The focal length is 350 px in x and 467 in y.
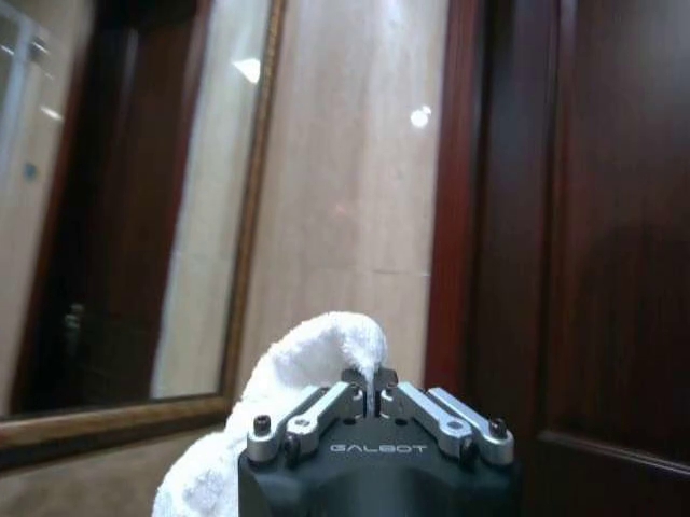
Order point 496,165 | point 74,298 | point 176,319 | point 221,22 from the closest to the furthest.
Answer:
point 496,165, point 176,319, point 221,22, point 74,298

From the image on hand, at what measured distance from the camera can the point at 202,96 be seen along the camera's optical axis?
1172 mm

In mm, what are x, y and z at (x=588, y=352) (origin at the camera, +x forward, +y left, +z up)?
(632, -432, -123)

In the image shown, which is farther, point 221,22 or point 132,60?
point 132,60

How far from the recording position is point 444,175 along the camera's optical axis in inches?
27.47

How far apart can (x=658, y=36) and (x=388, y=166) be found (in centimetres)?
52.5

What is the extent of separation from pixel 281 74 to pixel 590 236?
789 mm

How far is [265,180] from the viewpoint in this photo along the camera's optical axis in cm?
92.1

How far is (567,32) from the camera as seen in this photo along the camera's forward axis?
0.728m

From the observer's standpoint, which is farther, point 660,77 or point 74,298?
point 74,298

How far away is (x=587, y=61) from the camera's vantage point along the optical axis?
0.702 meters

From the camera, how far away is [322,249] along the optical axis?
83.8cm

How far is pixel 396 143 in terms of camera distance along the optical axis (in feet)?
2.587

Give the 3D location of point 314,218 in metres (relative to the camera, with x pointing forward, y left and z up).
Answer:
(0.865, 0.085, 0.082)

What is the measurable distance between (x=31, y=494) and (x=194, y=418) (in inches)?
8.65

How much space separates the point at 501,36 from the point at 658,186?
1.259 feet

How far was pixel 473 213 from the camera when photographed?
0.668m

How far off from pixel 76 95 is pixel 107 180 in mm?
300

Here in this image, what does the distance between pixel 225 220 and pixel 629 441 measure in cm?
99.0

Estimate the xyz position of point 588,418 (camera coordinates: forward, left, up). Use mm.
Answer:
(619, -423, -207)

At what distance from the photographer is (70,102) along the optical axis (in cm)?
141.0

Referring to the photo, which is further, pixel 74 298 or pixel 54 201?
pixel 74 298

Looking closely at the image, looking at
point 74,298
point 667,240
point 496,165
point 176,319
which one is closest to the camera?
point 667,240
